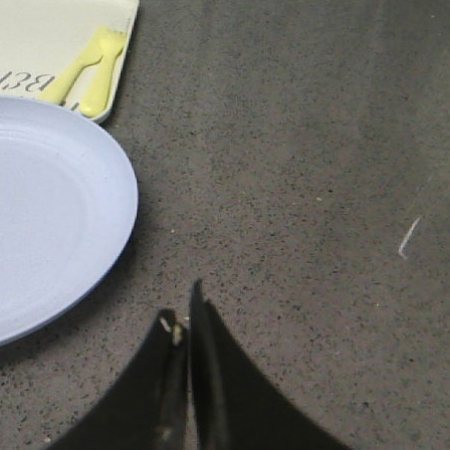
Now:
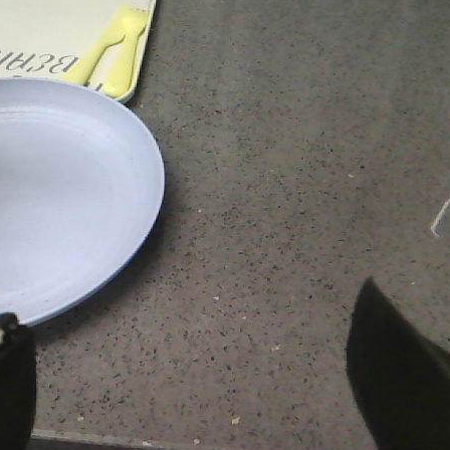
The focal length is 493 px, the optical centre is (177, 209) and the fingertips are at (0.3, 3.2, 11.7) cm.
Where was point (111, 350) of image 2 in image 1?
[81, 370]
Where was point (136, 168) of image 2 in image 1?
[110, 187]
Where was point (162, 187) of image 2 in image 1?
[135, 207]
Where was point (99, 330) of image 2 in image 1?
[69, 351]
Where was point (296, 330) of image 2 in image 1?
[265, 351]
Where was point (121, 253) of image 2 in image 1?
[92, 273]
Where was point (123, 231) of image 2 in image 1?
[95, 251]
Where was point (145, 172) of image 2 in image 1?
[118, 192]
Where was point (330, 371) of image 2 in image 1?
[297, 391]
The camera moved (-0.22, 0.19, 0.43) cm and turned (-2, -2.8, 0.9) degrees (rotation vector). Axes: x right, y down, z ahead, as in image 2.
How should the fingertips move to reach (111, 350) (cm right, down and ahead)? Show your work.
Match in image 1: (81, 370)
Lens distortion: small
Corrected for the turn = (81, 370) rotated by (2, 2.8, -0.9) degrees = (109, 351)
Parallax in x = 109 − 111 = -2 px, too small to triangulate
Depth by eye ≈ 28.3 cm
Right of the camera = (x − centre x) × depth ÷ focal length = (111 − 177) × 28.3 ÷ 493 = -3.8 cm
Down from the camera = (y − centre y) × depth ÷ focal length = (350 − 209) × 28.3 ÷ 493 = 8.1 cm
From the fingertips = (right, down, depth) − fingertips = (-3.8, 8.1, 28.3) − (0.3, 3.2, 11.7) = (-4.1, 4.9, 16.6) cm
Between the fingers? no
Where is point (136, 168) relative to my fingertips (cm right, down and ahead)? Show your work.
Match in image 1: (110, 187)
Lens distortion: small
Corrected for the turn = (110, 187) rotated by (2, 2.8, -0.9) degrees = (134, 171)
Parallax in y = 171 − 168 = 3 px, too small to triangulate
Depth by eye ≈ 35.8 cm
Right of the camera = (x − centre x) × depth ÷ focal length = (136 − 177) × 35.8 ÷ 493 = -3.0 cm
Down from the camera = (y − centre y) × depth ÷ focal length = (168 − 209) × 35.8 ÷ 493 = -3.0 cm
From the fingertips = (right, down, depth) − fingertips = (-3.0, -3.0, 35.8) − (0.3, 3.2, 11.7) = (-3.3, -6.2, 24.1) cm
Between the fingers? no
